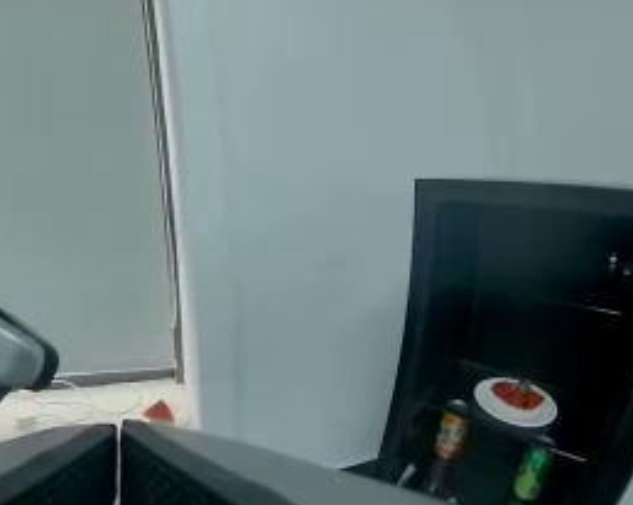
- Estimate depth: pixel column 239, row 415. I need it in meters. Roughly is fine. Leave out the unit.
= 1.02
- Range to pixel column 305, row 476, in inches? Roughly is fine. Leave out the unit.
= 3
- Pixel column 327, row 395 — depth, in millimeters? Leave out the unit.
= 1146
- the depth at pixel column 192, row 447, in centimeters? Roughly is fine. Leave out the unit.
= 9
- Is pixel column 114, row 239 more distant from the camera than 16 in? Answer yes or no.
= yes
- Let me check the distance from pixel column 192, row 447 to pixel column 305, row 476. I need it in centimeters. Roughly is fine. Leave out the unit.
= 3
